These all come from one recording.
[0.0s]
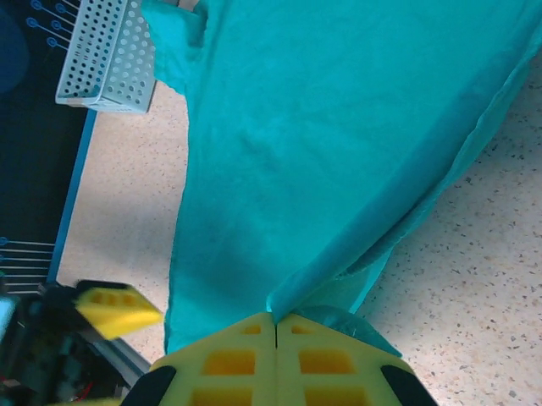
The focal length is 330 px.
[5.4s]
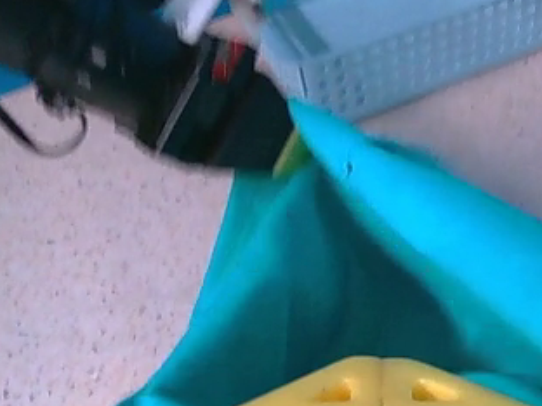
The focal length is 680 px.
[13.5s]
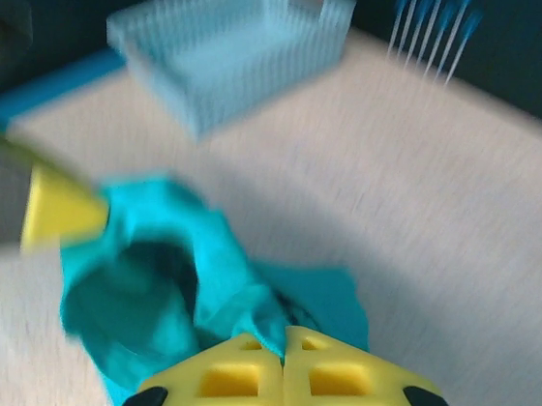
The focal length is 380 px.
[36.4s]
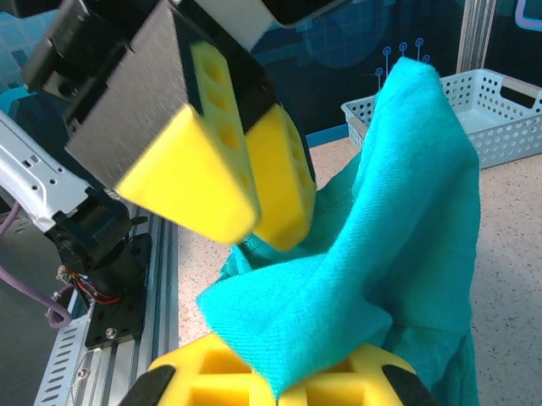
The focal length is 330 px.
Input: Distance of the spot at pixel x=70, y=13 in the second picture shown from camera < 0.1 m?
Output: no
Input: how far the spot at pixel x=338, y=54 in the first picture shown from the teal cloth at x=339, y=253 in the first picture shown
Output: The spot at pixel x=338, y=54 in the first picture shown and the teal cloth at x=339, y=253 in the first picture shown sit about 0.28 m from each other.
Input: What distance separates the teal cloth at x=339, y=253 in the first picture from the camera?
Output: Along the camera's viewing axis, the teal cloth at x=339, y=253 in the first picture is 0.12 m out.
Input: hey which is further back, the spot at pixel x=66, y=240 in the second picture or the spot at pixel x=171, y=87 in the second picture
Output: Of the spot at pixel x=66, y=240 in the second picture and the spot at pixel x=171, y=87 in the second picture, the one farther from the camera is the spot at pixel x=66, y=240 in the second picture.
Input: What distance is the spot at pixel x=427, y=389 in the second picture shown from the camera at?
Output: The distance from the camera to the spot at pixel x=427, y=389 in the second picture shown is 0.08 m.
